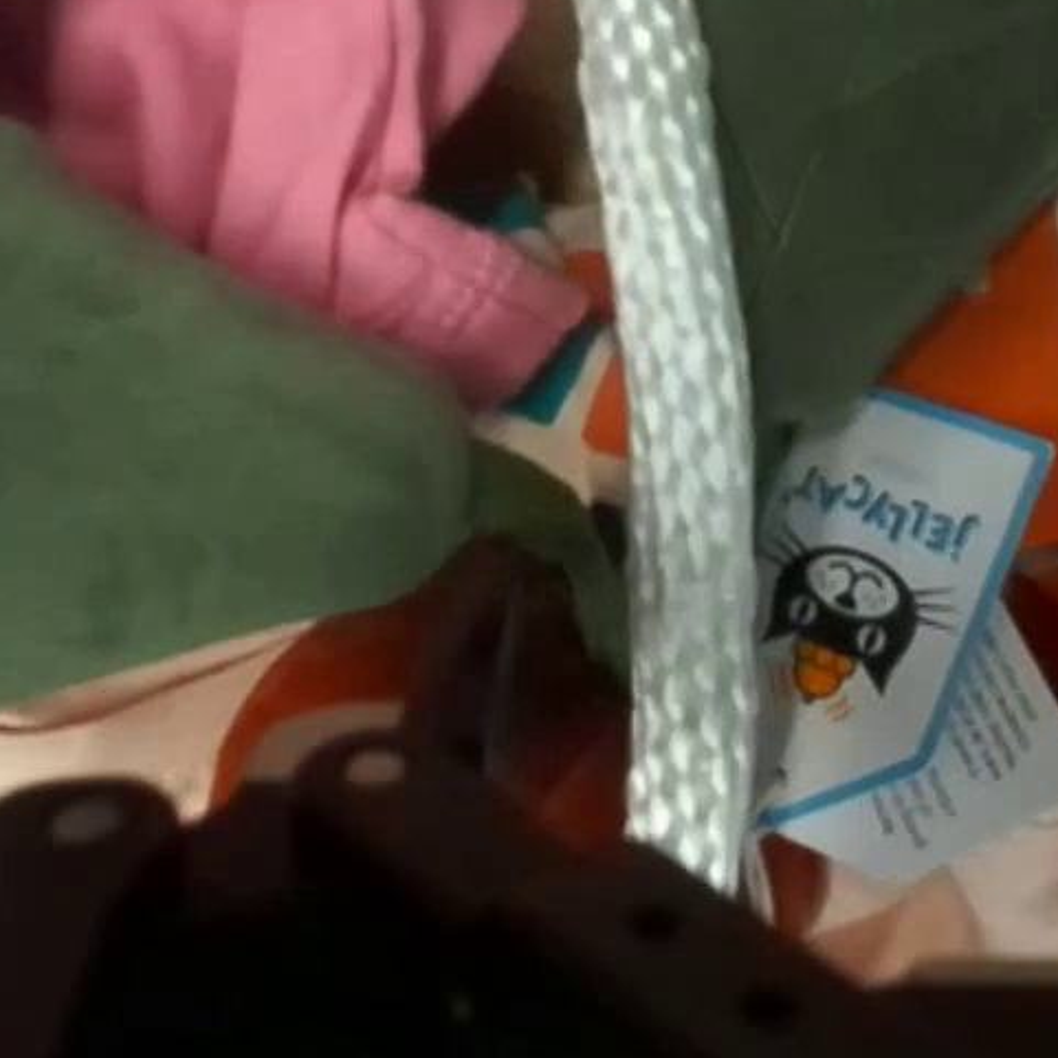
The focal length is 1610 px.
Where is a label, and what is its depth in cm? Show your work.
Pixel: (920, 753)
Opposite edges: (922, 403), (922, 872)
Apparent size = 872 − 403 = 469 px
Actual size ≈ 5.4 cm
Depth = focal length × actual size / apparent size = 1610 × 5.4 / 469 = 18.5 cm
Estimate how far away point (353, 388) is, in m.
0.164
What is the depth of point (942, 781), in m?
0.183
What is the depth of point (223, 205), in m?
0.171
